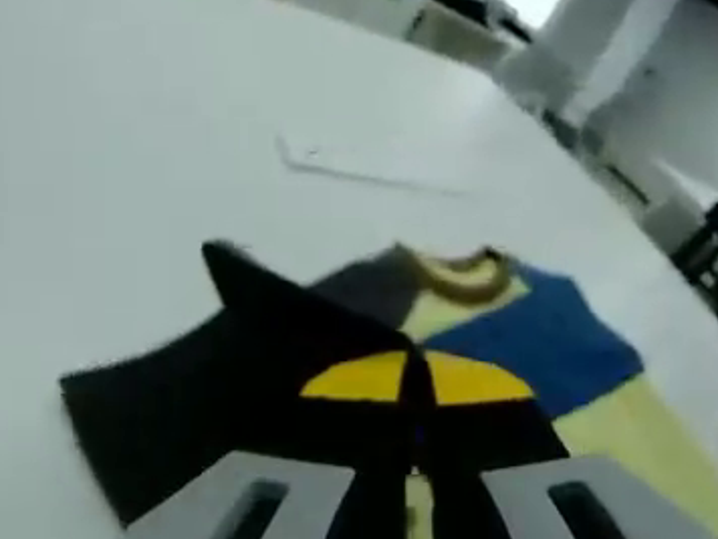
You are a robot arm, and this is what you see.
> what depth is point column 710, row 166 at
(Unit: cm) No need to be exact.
The depth is 309 cm.
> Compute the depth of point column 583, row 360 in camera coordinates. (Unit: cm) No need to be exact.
I'd say 35 cm.
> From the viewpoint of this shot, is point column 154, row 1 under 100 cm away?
Yes
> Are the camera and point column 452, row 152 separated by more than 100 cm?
No
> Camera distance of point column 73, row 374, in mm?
Close to 180 mm.
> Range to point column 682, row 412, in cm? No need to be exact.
Somewhere near 36 cm.
